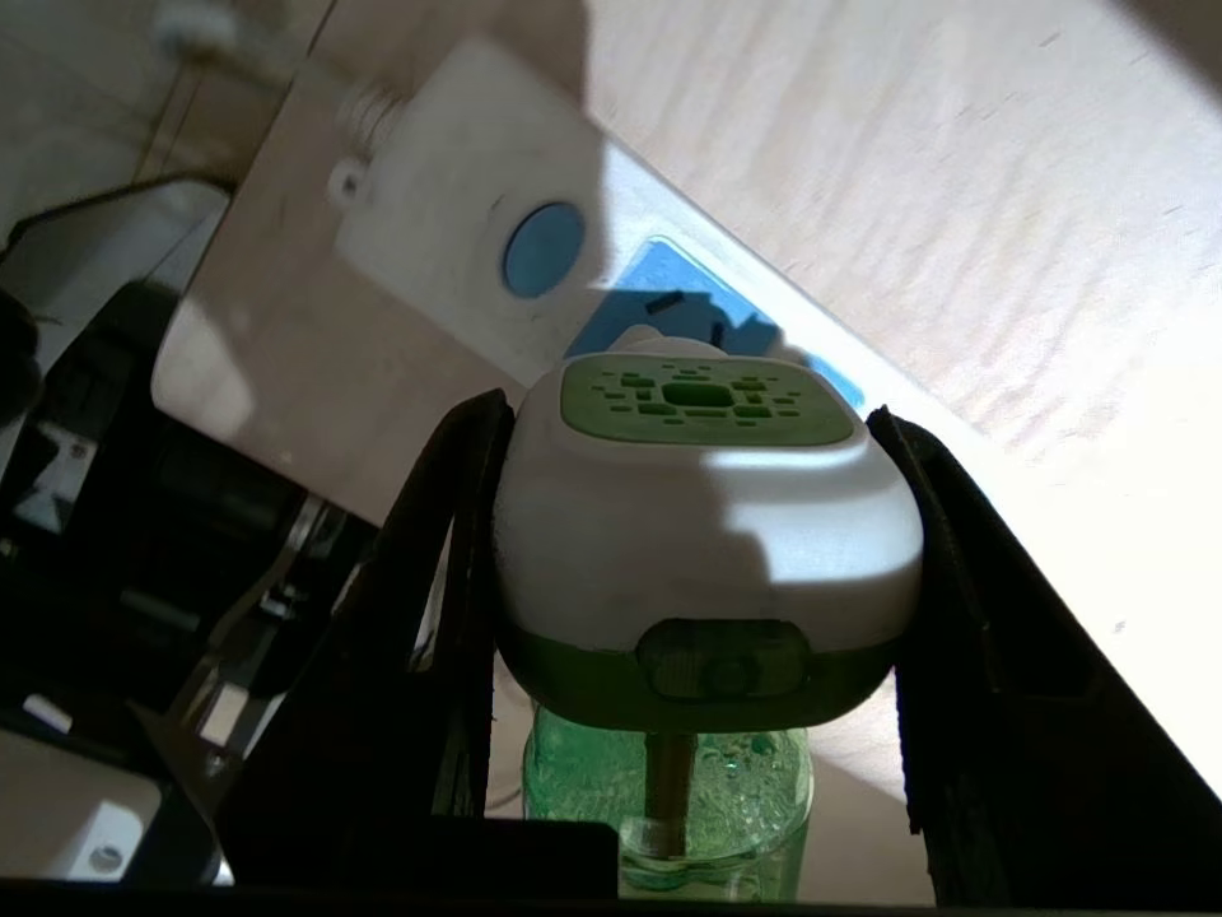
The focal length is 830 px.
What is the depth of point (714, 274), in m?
0.203
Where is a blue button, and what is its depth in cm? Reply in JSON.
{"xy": [546, 240], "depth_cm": 19.7}
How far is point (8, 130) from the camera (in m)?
0.850
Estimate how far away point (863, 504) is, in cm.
8.5
